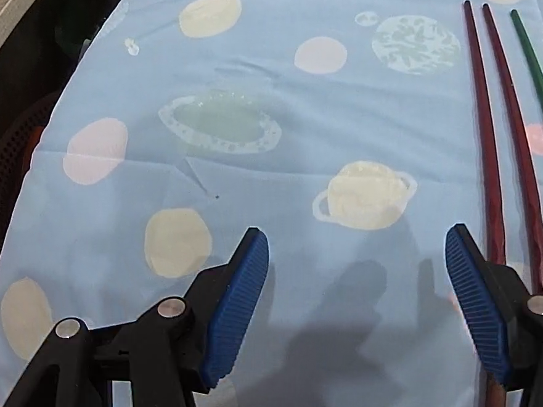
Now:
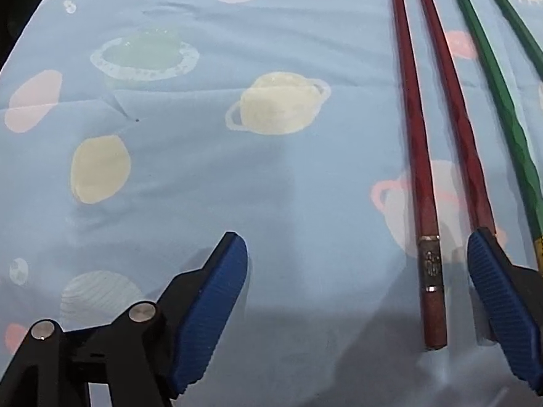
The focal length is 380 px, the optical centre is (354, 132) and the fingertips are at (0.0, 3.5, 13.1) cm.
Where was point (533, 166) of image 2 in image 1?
out of view
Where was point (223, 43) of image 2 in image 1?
[304, 119]
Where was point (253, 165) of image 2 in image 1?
[342, 260]
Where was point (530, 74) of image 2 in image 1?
out of view
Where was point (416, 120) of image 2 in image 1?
[496, 221]
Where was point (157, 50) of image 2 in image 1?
[234, 118]
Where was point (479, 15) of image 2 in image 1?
out of view
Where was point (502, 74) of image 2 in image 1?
out of view
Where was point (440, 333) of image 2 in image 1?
out of view
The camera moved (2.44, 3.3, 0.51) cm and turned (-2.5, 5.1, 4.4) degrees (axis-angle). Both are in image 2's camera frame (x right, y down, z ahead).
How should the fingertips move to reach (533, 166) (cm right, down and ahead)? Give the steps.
Same point in image 1: out of view, so can't triangulate
Depth ≈ 14.2 cm
Right of the camera ≈ 7.3 cm
Down from the camera ≈ 1.4 cm
Offset = (right, down, depth) − fingertips = (7.3, 1.4, 14.2) − (0.0, 3.5, 13.1) = (7.3, -2.1, 1.1) cm
Is that point where the fingertips would close? no
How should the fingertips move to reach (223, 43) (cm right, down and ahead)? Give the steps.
Same point in image 1: (304, 119)
Lens distortion: too large to triangulate
Depth ≈ 17.8 cm
Right of the camera ≈ -6.6 cm
Down from the camera ≈ -4.4 cm
Offset = (right, down, depth) − fingertips = (-6.6, -4.4, 17.8) − (0.0, 3.5, 13.1) = (-6.6, -7.9, 4.7) cm
Is that point where the fingertips would close? no
